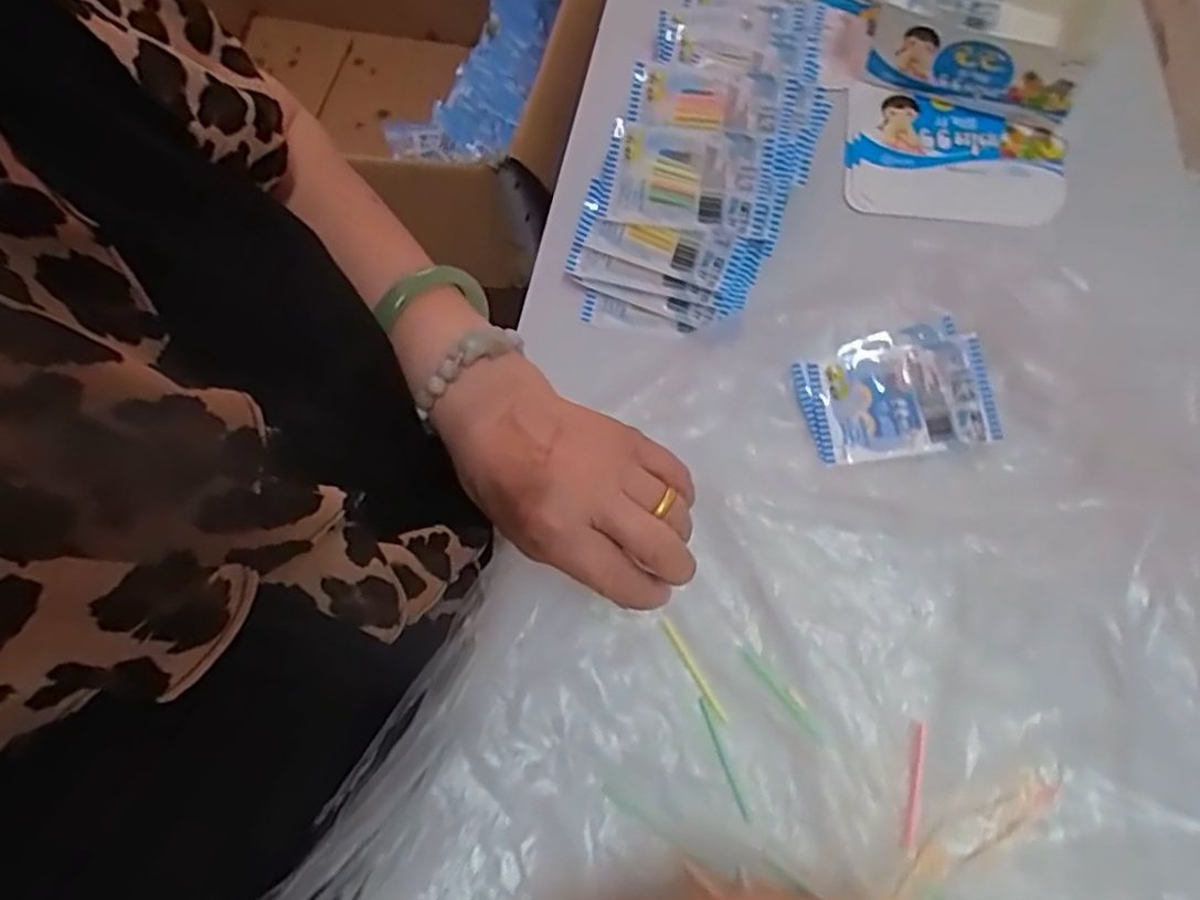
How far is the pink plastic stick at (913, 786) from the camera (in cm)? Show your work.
Edges: (921, 722), (907, 850)
Physical span: about 6.6 cm
Apparent span = sqrt((921 - 907)^2 + (850 - 722)^2) = 129 px
Focal length: about 710 px
Distance = focal length * physical span / apparent span = 710 * 6.6 / 129 = 36.3 cm
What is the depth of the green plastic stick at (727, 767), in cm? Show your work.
Edges: (703, 699), (748, 822)
Physical span: about 7.0 cm
Apparent span = sqrt((748 - 703)^2 + (822 - 699)^2) = 131 px
Distance = focal length * physical span / apparent span = 710 * 7.0 / 131 = 37.9 cm
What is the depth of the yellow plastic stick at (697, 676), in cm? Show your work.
Edges: (663, 616), (723, 722)
Physical span: about 6.7 cm
Apparent span = sqrt((723 - 663)^2 + (722 - 616)^2) = 122 px
Distance = focal length * physical span / apparent span = 710 * 6.7 / 122 = 39.0 cm
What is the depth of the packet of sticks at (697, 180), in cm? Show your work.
Edges: (614, 170), (789, 194)
Physical span: about 11.2 cm
Apparent span = sqrt((789 - 614)^2 + (194 - 170)^2) = 177 px
Distance = focal length * physical span / apparent span = 710 * 11.2 / 177 = 44.9 cm
